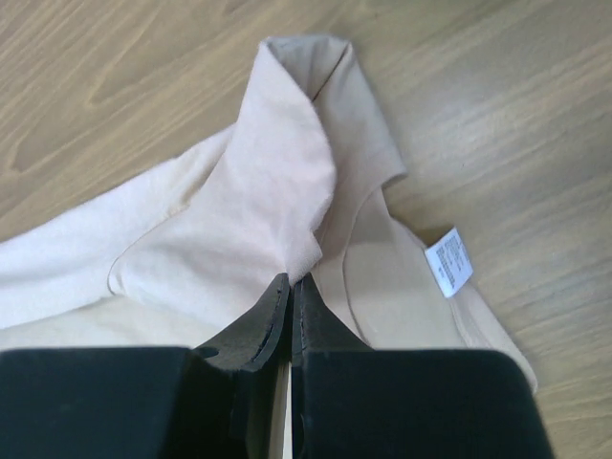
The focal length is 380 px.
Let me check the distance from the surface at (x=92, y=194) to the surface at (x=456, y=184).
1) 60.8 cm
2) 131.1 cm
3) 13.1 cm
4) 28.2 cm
4)
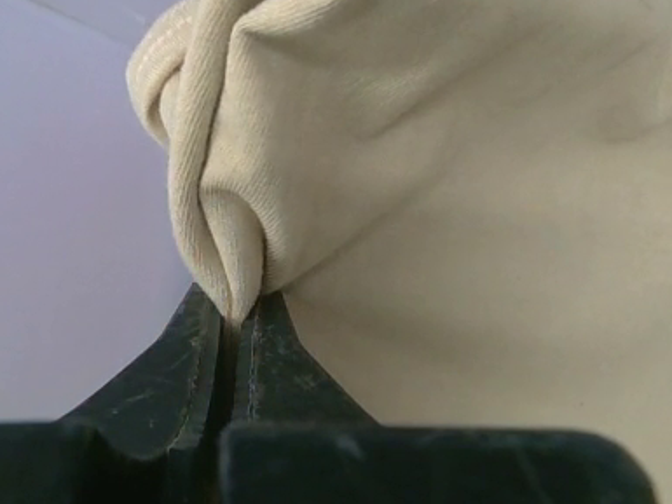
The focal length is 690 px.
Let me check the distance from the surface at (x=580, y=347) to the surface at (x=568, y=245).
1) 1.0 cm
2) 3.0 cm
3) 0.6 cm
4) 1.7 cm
2)
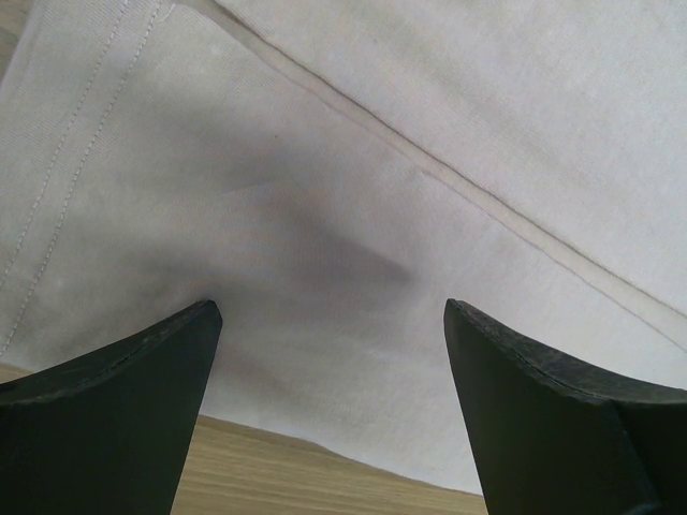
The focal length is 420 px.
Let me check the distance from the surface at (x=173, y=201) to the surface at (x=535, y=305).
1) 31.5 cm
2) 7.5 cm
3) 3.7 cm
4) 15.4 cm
4)
